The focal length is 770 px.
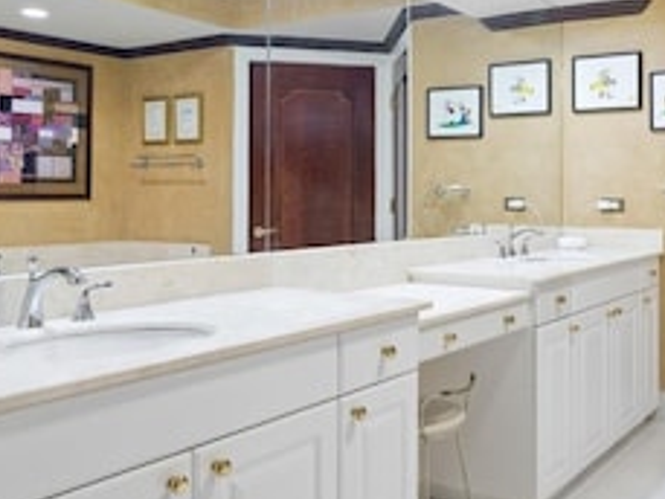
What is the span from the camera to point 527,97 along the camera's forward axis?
3858 millimetres

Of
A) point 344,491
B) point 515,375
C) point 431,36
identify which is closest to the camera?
point 344,491

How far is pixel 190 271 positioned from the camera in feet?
7.41

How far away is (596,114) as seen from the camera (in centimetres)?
396

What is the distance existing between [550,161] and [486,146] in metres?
0.55

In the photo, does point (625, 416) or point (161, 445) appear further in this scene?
point (625, 416)

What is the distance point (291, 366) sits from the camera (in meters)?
1.71

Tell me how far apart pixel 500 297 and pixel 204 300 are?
37.7 inches

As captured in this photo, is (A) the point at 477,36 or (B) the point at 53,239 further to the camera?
(A) the point at 477,36

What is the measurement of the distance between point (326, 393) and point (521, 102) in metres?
2.51

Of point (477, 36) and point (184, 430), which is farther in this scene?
point (477, 36)

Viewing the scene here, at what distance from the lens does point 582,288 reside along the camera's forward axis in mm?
2996

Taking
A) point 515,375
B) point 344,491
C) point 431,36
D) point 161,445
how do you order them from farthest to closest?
point 431,36
point 515,375
point 344,491
point 161,445

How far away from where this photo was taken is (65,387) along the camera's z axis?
4.26 feet

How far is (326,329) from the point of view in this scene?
5.76 ft

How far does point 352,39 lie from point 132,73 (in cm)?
96

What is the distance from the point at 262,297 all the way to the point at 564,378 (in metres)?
1.30

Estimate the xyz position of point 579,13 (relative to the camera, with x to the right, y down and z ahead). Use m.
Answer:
(1.37, -1.31, 3.98)

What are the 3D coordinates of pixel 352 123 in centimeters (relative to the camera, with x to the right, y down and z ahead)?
(10, -48, 287)

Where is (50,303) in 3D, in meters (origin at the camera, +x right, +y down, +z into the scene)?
(-0.61, 0.12, 1.95)

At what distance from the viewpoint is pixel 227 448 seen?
62.0 inches

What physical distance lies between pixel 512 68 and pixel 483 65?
0.79ft

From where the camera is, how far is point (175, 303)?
2.19m
